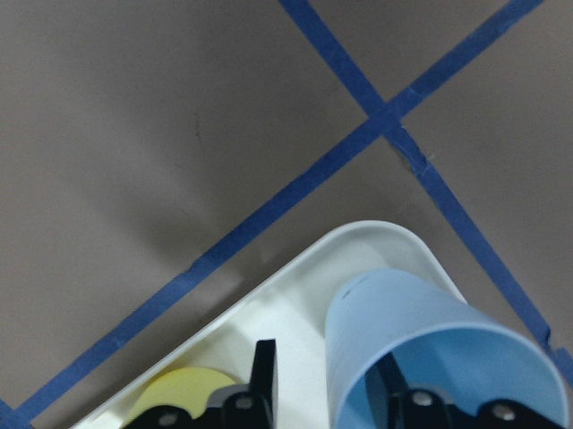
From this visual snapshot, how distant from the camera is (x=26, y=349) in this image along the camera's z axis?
204 mm

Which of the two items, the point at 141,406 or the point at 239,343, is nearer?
the point at 141,406

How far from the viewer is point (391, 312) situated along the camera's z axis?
153mm

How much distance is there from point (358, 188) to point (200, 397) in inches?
4.66

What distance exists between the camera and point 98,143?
0.187m

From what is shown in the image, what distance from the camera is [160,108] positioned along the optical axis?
0.609ft

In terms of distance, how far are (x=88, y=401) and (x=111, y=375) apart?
0.064ft

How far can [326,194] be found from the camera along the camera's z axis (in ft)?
0.651

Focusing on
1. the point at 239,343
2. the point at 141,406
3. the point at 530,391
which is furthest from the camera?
the point at 239,343

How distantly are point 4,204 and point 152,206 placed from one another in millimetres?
67

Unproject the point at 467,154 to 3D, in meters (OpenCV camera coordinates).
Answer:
(0.085, -0.030, 0.199)

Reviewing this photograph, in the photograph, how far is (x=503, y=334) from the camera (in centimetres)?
15.4

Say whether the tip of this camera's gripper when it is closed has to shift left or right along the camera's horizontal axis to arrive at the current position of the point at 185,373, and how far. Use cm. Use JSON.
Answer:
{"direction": "left", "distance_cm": 6.2}

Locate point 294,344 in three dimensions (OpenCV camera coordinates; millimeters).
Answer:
(3, 65, 211)

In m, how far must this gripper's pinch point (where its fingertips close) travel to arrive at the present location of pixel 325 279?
0.052

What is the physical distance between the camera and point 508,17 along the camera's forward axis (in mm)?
187

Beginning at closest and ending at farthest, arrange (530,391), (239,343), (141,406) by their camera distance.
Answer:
(530,391)
(141,406)
(239,343)

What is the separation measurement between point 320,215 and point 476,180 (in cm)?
7.8

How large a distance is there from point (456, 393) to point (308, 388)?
0.074 meters

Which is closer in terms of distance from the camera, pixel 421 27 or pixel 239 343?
pixel 421 27

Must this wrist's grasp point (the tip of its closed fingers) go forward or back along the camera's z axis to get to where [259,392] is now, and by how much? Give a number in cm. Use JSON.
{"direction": "back", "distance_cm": 4.1}

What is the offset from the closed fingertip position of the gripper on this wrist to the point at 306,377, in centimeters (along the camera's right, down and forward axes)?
(-0.3, 2.6, 5.5)

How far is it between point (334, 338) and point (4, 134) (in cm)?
17.0

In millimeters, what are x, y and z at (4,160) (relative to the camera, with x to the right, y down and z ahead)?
(-128, -25, 186)

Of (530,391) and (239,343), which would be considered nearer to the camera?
(530,391)

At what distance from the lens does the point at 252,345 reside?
0.688 feet

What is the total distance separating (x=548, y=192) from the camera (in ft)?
0.673
